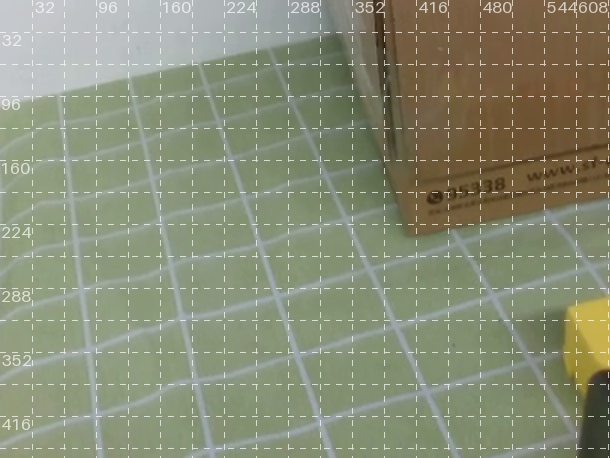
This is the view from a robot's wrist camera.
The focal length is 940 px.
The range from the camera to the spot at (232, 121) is 25 inches.
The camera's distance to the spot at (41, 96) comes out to 27 inches.
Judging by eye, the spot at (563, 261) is 19 inches from the camera.
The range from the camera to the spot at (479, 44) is 17 inches.
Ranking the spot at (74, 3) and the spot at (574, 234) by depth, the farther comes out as the spot at (74, 3).
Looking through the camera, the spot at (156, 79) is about 27 inches away.
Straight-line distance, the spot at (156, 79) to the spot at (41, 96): 3 inches.
